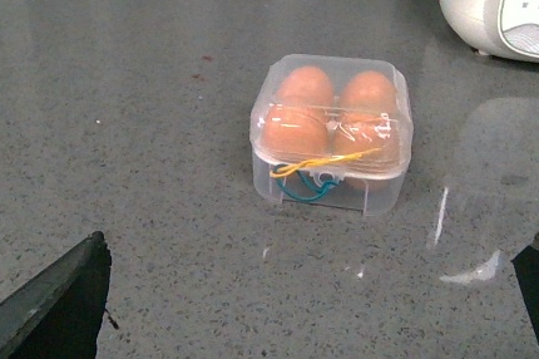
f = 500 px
(1) How far away is the box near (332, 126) from the hand's fingertips?
Solution: 8.1 inches
(2) Give the straight-line distance between the egg near (292, 132) and the tool tip.
Solution: 7.6 inches
